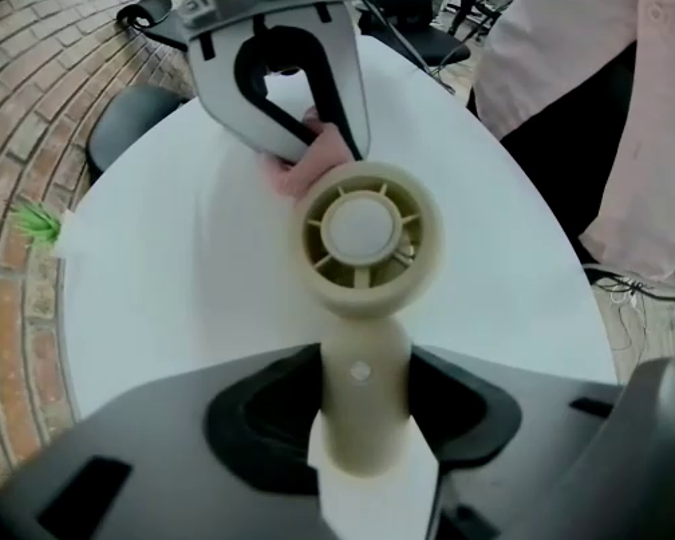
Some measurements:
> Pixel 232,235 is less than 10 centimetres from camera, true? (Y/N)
N.
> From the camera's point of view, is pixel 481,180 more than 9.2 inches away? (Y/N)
N.
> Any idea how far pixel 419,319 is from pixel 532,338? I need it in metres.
Approximately 0.085 metres.
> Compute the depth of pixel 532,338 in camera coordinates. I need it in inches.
3.9 inches, roughly.
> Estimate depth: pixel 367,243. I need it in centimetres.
About 9.6 centimetres from the camera.
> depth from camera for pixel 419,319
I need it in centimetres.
11.6 centimetres.
